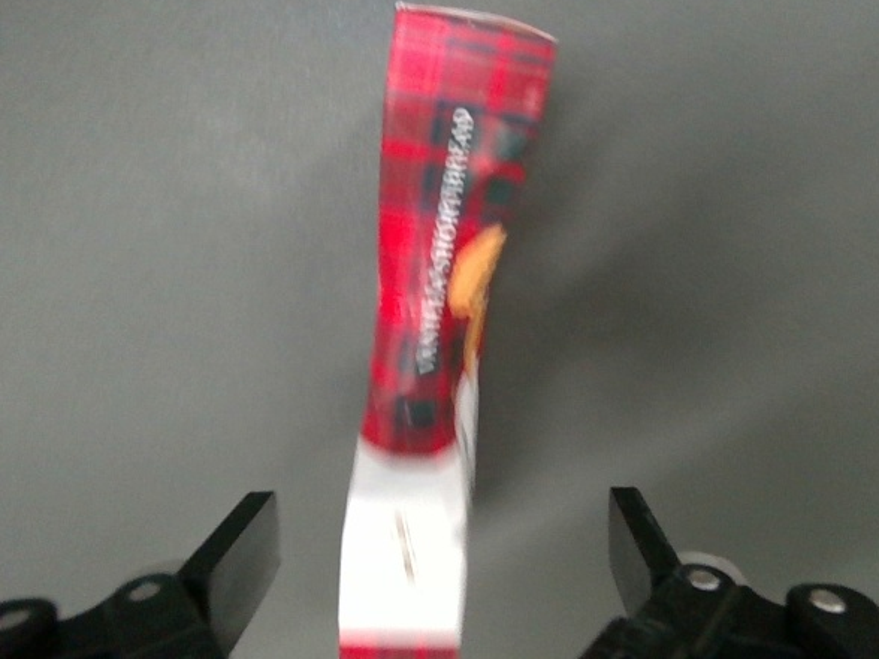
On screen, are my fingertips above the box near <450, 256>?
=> no
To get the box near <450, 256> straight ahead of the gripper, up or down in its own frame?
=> up
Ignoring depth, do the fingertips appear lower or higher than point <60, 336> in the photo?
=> lower
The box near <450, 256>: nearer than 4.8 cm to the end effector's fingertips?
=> no
